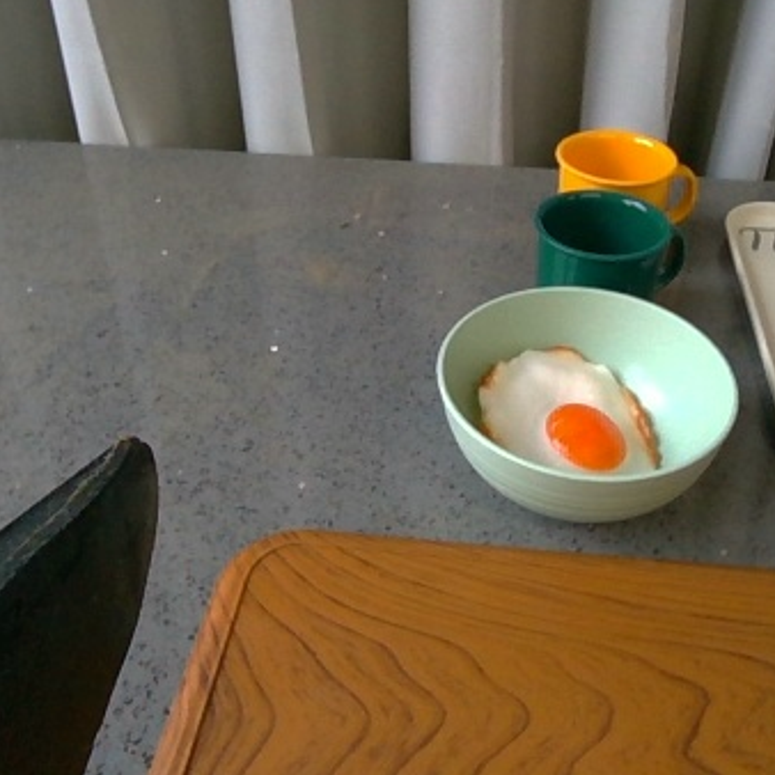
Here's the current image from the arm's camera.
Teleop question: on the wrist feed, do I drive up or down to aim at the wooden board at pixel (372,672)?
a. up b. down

b.

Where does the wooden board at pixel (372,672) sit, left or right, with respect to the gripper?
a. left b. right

a.

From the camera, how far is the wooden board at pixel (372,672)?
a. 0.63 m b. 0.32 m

b.

